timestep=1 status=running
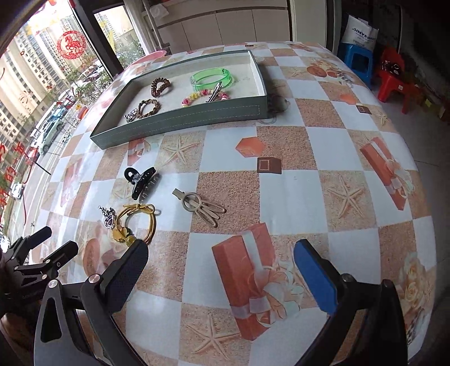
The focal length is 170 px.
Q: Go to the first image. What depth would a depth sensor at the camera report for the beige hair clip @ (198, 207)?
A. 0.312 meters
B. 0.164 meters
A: B
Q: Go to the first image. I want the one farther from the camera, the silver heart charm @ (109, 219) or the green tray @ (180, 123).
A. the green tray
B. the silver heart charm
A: A
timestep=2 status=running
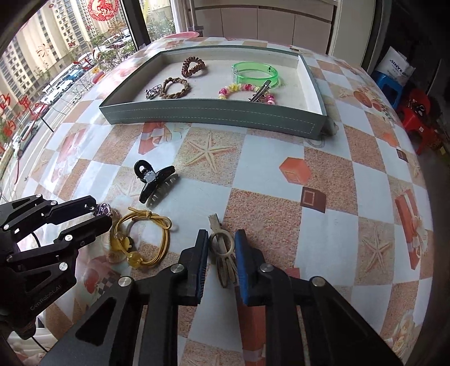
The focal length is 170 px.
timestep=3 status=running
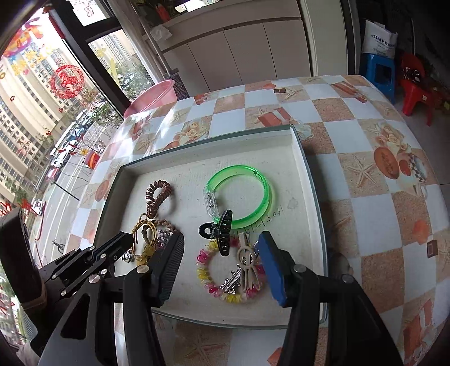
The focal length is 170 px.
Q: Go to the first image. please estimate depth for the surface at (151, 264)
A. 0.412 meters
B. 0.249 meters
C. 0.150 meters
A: C
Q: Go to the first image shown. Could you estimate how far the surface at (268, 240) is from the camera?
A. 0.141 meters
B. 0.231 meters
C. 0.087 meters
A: A
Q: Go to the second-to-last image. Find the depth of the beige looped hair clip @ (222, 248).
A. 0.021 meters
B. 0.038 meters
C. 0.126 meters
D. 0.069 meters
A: C
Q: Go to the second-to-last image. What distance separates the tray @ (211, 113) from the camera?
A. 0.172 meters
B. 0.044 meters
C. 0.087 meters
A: A
